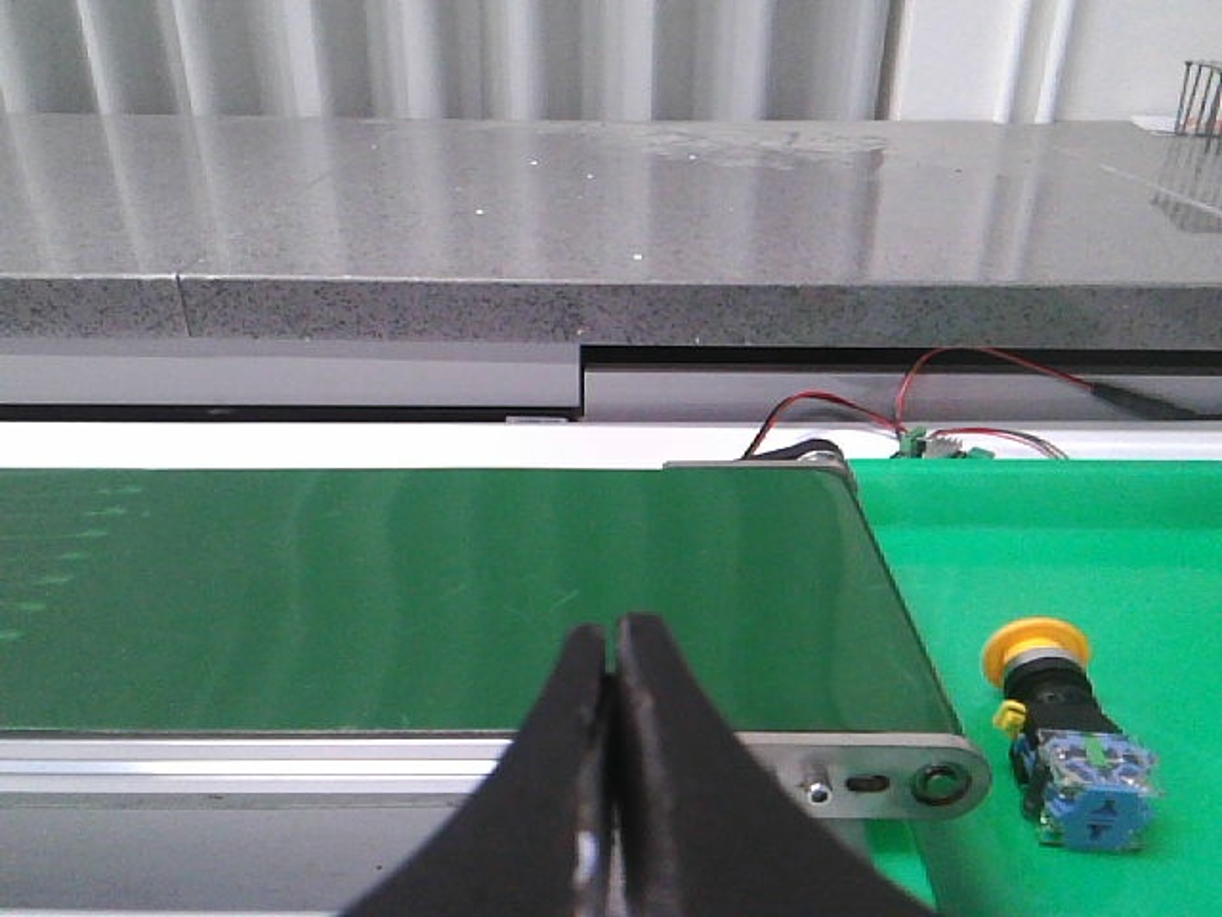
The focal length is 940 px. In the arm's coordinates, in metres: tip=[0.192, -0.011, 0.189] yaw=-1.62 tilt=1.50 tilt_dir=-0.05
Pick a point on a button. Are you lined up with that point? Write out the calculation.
Button: pixel (1068, 734)
Spot straight below the gripper: below the image
Gap right in the image ≈ 0.146 m
Gap up in the image ≈ 0.148 m
Image right, in the arm's axes = (cos(yaw), sin(yaw)) = (cos(-1.62), sin(-1.62)) = (-0.049, -0.999)
Image up, in the arm's axes = (-sin(yaw), cos(yaw)) = (0.999, -0.049)
Move = gap right × image right + gap up × image up = 0.146 × (-0.049, -0.999) + 0.148 × (0.999, -0.049) = (0.141, -0.153) m
Target = tip + move = (0.192, -0.011) + (0.141, -0.153) = (0.333, -0.164) m
Length of the move = √(0.141² + (-0.153)²) = 0.208 m
Lined up (within 0.02 m)? 0.208 ≥ 0.02, so no
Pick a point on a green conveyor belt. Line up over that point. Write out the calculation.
Green conveyor belt: pixel (422, 593)
Spot straight below the gripper: below the image
Gap right in the image ≈ -0.066 m
Gap up in the image ≈ 0.172 m
Image right, in the arm's axes = (cos(yaw), sin(yaw)) = (cos(-1.62), sin(-1.62)) = (-0.049, -0.999)
Image up, in the arm's axes = (-sin(yaw), cos(yaw)) = (0.999, -0.049)
Move = gap right × image right + gap up × image up = -0.066 × (-0.049, -0.999) + 0.172 × (0.999, -0.049) = (0.175, 0.058) m
Target = tip + move = (0.192, -0.011) + (0.175, 0.058) = (0.367, 0.047) m
Length of the move = √(0.175² + 0.058²) = 0.184 m
Lined up already (within 0.02 m)? 0.184 ≥ 0.02, so no
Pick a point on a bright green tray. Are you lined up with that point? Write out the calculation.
Bright green tray: pixel (1072, 526)
Spot straight below the gripper: below the image
Gap right in the image ≈ 0.226 m
Gap up in the image ≈ 0.316 m
Image right, in the arm's axes = (cos(yaw), sin(yaw)) = (cos(-1.62), sin(-1.62)) = (-0.049, -0.999)
Image up, in the arm's axes = (-sin(yaw), cos(yaw)) = (0.999, -0.049)
Move = gap right × image right + gap up × image up = 0.226 × (-0.049, -0.999) + 0.316 × (0.999, -0.049) = (0.305, -0.241) m
Target = tip + move = (0.192, -0.011) + (0.305, -0.241) = (0.497, -0.252) m
Length of the move = √(0.305² + (-0.241)²) = 0.389 m
Lined up (within 0.02 m)? 0.389 ≥ 0.02, so no
